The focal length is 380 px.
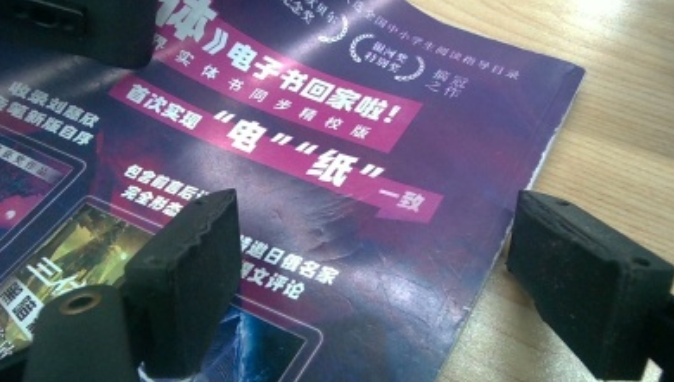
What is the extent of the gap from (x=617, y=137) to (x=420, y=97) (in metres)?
0.065

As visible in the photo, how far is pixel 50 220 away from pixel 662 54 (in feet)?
0.711

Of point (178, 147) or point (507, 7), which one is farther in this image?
point (507, 7)

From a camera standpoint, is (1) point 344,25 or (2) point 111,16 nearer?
(2) point 111,16

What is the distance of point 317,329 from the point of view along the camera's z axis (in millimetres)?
91

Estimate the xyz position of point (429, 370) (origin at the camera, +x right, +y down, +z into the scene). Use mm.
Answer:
(21, 40, 83)

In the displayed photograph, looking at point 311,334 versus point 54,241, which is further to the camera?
point 54,241

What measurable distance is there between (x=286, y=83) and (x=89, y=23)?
0.198 feet

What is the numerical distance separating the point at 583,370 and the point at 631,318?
3.7cm

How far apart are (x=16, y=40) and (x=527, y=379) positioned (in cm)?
16.2

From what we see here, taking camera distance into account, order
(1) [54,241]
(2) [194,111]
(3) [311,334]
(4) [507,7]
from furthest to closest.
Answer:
1. (4) [507,7]
2. (2) [194,111]
3. (1) [54,241]
4. (3) [311,334]

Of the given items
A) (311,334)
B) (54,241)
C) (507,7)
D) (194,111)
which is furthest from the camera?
(507,7)

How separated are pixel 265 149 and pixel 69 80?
79 mm

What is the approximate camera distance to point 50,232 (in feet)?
0.373

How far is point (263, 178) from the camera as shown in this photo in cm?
11.5

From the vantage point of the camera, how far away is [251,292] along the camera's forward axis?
0.097m

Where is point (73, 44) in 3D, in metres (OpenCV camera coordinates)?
(-0.078, -0.044, 0.112)

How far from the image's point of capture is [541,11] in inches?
6.09

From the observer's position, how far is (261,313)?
94 millimetres

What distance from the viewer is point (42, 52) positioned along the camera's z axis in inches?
5.37

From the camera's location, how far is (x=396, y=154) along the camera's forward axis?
4.51 inches

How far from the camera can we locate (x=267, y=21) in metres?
0.146

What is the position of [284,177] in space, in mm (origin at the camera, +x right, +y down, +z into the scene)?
(-16, -4, 115)
